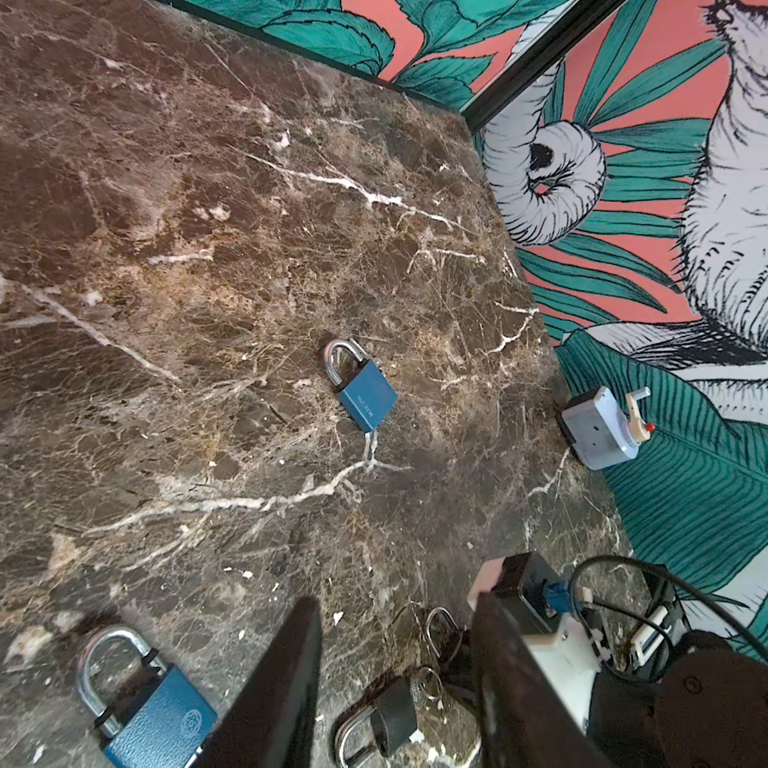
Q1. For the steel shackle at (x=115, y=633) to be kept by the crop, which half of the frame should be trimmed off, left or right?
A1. right

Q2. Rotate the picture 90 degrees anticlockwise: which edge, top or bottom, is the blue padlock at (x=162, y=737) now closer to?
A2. bottom

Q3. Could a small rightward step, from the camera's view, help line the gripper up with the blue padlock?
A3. no

